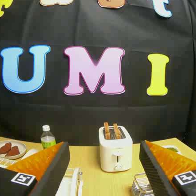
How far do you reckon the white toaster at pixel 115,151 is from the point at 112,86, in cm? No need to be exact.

about 44 cm

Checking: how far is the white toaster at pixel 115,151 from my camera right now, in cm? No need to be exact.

about 47 cm

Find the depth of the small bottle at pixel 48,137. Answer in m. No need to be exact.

about 0.54 m

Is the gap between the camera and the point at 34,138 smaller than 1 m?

yep

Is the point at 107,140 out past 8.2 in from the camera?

yep

